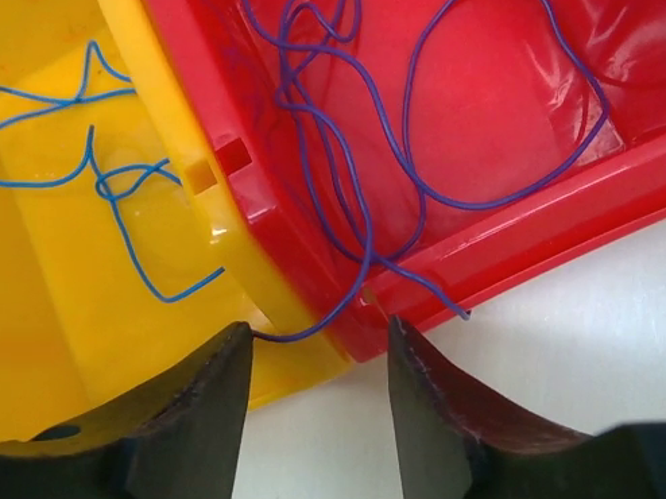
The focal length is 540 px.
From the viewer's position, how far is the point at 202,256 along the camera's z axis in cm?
20.4

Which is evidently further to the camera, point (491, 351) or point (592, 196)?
point (491, 351)

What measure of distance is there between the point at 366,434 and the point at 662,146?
13.1cm

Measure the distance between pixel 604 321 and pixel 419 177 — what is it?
0.261ft

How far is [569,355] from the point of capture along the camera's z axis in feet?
0.583

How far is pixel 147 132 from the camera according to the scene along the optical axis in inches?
8.40

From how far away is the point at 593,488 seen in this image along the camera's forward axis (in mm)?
38

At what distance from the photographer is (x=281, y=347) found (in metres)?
0.152

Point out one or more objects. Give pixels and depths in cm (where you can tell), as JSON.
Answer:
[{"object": "red bin", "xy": [550, 225], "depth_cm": 14.9}, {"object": "purple wire", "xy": [332, 159]}]

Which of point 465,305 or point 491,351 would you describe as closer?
point 465,305

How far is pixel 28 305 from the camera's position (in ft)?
0.676

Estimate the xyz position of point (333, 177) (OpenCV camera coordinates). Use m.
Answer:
(0.000, -0.026, 0.197)

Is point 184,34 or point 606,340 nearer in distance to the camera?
point 184,34

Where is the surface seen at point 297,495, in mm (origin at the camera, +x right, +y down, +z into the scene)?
(-13, 91, 194)

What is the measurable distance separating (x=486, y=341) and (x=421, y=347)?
7.4 cm

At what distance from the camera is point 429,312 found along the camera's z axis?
0.160 m

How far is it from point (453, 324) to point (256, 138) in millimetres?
99

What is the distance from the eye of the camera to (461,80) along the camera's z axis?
191mm
